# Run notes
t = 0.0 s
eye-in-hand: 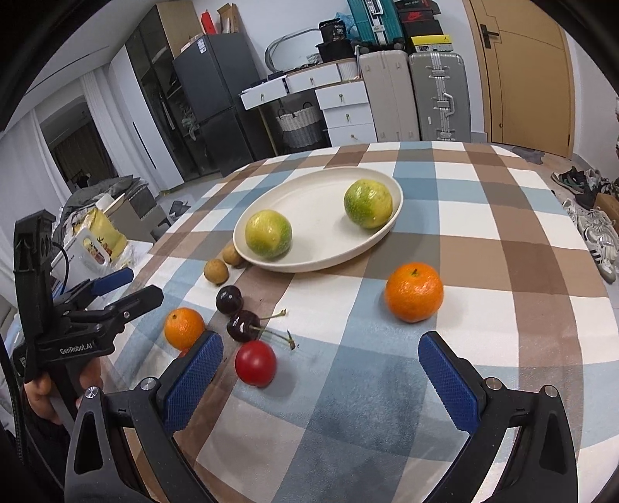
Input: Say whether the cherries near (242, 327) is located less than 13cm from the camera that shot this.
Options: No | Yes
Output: No
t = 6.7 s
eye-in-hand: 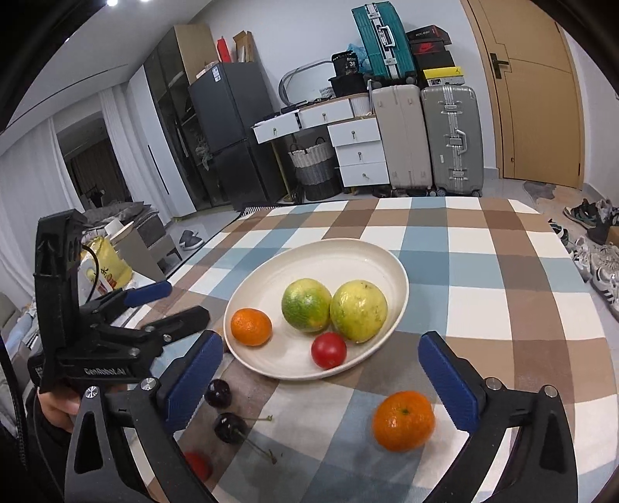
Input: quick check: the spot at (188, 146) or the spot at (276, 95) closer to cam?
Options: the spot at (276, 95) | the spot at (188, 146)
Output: the spot at (276, 95)
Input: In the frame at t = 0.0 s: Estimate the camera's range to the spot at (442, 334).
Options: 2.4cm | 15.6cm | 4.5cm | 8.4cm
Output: 15.6cm
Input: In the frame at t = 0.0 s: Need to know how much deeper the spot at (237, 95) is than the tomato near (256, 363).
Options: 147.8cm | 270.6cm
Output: 147.8cm
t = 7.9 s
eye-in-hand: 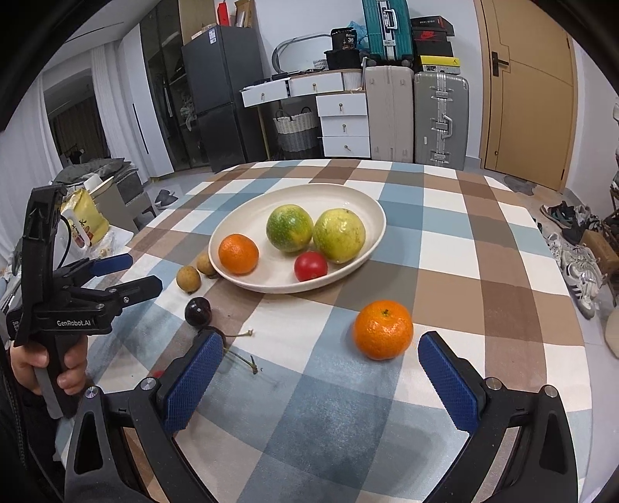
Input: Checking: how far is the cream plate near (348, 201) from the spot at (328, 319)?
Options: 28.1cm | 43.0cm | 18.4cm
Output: 18.4cm
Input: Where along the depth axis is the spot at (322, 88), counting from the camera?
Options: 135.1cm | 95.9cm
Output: 135.1cm
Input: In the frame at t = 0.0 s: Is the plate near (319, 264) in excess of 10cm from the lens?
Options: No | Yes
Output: Yes
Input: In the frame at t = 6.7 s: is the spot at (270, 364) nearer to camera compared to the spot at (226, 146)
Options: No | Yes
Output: Yes
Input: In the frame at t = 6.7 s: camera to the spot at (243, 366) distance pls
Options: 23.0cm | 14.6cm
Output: 23.0cm
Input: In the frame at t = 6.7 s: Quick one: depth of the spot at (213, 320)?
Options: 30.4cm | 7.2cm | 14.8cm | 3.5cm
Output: 30.4cm
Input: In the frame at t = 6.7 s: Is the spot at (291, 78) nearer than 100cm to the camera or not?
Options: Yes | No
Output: No
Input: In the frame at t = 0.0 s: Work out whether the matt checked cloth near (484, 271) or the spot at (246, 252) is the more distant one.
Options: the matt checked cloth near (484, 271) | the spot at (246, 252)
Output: the spot at (246, 252)
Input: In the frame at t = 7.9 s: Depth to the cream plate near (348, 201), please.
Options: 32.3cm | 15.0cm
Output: 32.3cm
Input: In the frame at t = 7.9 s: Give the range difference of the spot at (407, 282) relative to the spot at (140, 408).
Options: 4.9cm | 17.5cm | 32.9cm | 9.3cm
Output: 17.5cm
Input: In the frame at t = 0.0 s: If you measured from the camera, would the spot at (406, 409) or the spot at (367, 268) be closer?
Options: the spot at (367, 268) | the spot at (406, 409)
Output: the spot at (406, 409)
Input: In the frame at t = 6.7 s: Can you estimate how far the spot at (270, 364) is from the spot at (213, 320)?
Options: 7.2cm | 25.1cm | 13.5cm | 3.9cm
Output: 13.5cm
